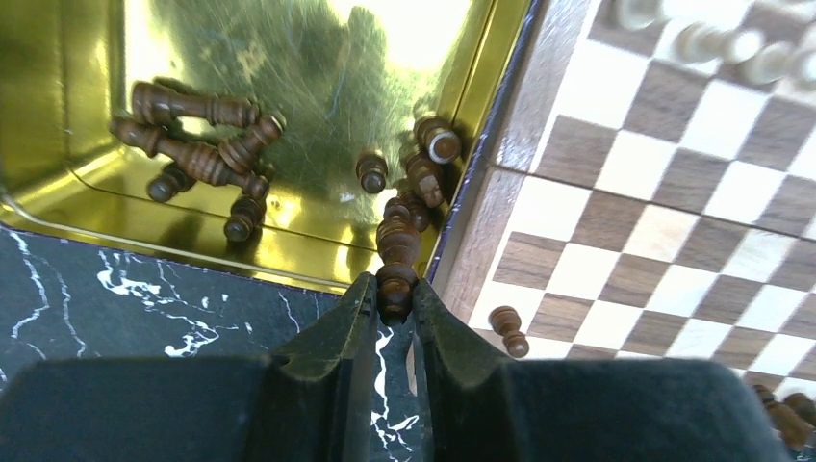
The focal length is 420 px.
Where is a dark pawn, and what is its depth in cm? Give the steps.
Location: (171, 182)
Opposite edges: (155, 201), (183, 171)
Span in pixels = √((183 − 155)² + (201 − 171)²) = 41 px
Real span ≈ 1.8 cm
Distance from the camera = focal length × real span / span in pixels = 420 × 1.8 / 41 = 18.4 cm
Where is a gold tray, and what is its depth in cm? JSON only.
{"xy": [349, 63], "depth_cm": 18.1}
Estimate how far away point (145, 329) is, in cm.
23.9
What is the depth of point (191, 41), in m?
0.17
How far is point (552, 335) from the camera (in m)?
0.23
